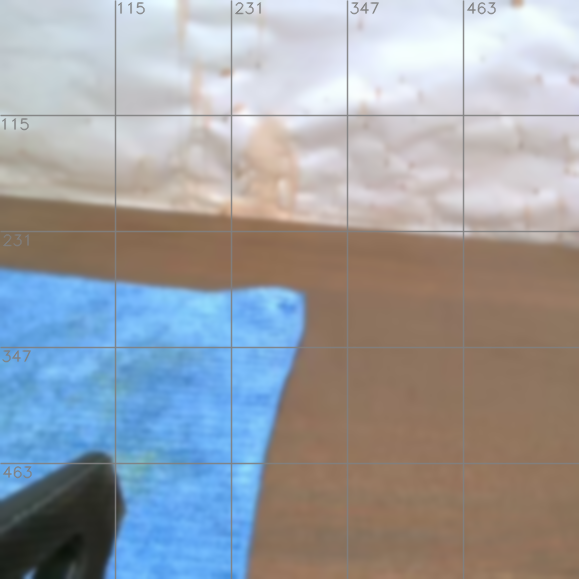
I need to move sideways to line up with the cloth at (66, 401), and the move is 201 mm to the left.
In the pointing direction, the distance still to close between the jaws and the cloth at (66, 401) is 184 mm.
